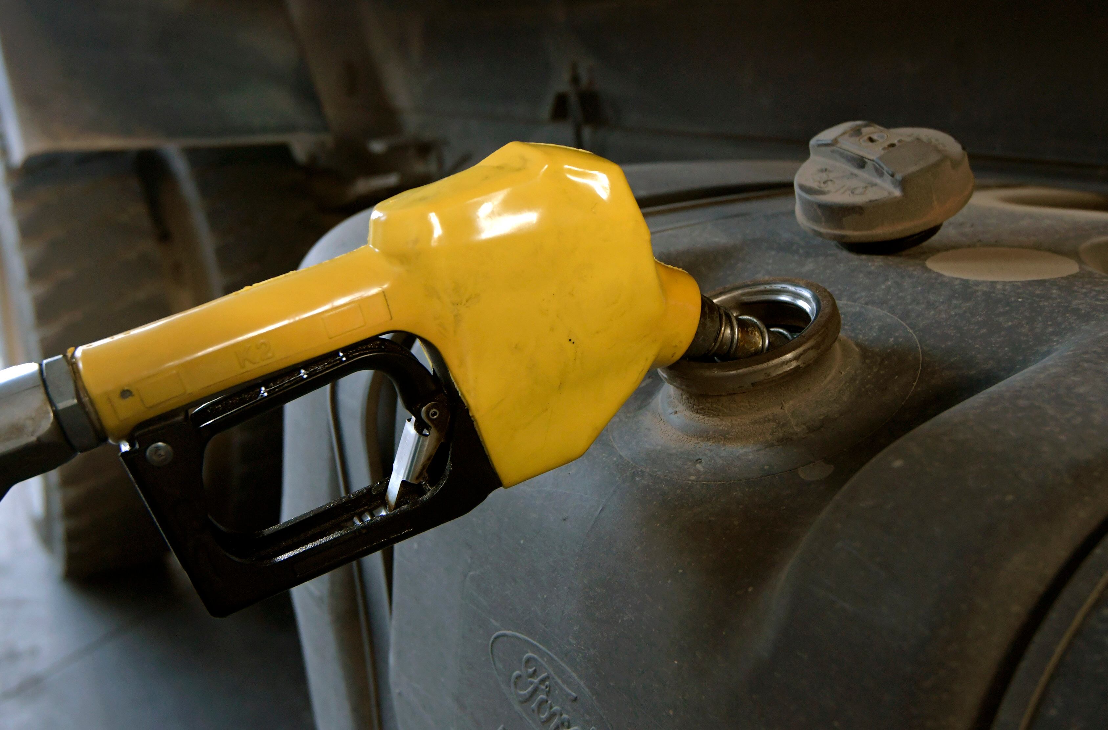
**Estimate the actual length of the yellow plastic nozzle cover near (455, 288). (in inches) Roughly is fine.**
around 10 inches

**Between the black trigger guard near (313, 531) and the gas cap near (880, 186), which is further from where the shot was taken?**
the gas cap

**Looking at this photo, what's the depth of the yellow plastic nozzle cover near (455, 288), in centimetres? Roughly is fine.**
around 46 centimetres

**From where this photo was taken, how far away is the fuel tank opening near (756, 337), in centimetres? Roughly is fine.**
around 58 centimetres

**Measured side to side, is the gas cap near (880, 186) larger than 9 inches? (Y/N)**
N

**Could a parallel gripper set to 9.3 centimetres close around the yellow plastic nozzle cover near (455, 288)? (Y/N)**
N

